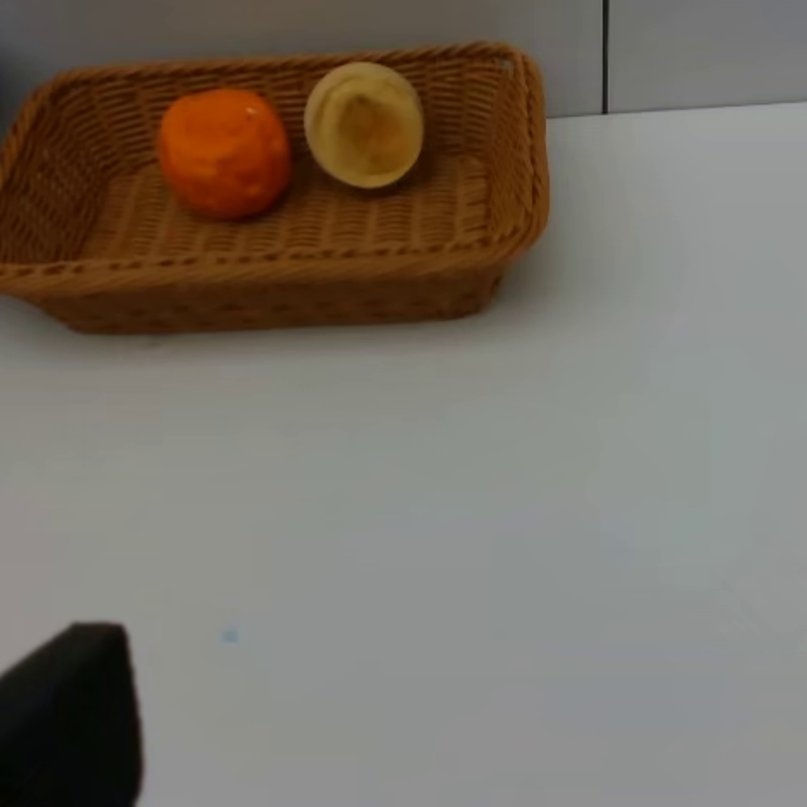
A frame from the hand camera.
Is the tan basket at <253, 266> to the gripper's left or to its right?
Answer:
Easy: left.
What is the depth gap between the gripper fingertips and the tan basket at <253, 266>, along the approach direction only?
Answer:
About 0.363 m along the axis.
